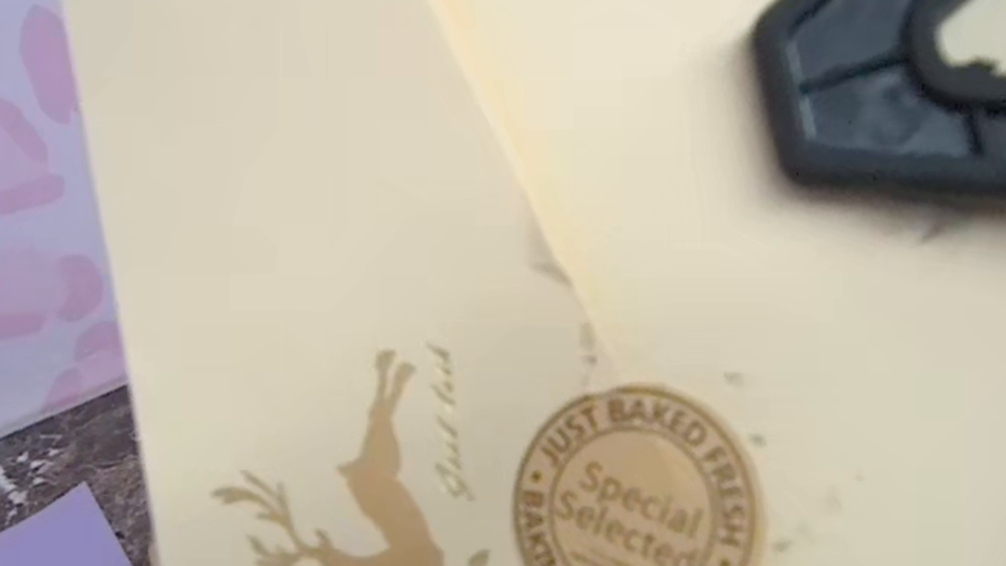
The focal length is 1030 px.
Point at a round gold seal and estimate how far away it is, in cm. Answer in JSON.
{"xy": [639, 526], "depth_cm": 9.7}
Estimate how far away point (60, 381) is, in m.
0.59
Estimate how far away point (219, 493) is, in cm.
10.7
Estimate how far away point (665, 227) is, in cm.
9.7
